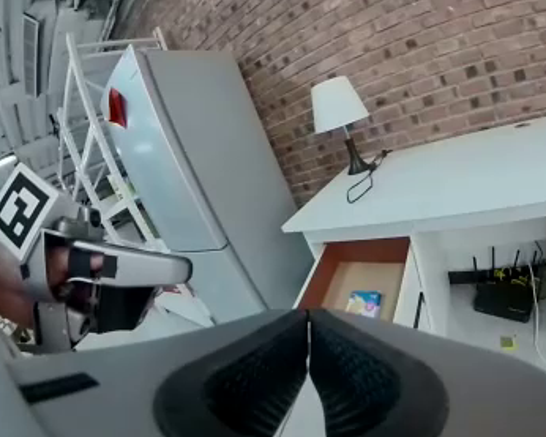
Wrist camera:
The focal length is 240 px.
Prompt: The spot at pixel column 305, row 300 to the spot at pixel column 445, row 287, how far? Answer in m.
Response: Approx. 0.680 m.

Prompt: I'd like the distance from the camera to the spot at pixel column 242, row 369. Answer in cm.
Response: Approx. 6.8 cm.

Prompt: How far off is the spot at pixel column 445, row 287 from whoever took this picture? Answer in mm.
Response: Approx. 864 mm.

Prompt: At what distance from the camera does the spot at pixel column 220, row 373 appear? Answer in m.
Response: Approx. 0.061 m.

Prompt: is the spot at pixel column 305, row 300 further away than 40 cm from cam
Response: Yes.

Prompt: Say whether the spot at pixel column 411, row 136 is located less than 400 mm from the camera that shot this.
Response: No.

